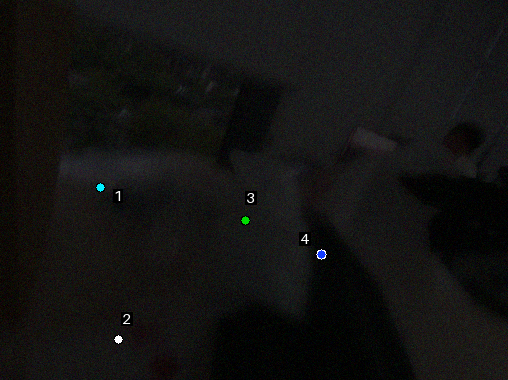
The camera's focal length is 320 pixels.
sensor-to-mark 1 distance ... 42.6 cm
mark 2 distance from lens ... 27.4 cm
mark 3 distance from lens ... 6.7 cm
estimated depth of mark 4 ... 6.5 cm
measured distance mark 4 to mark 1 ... 42.3 cm
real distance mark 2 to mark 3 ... 26.8 cm
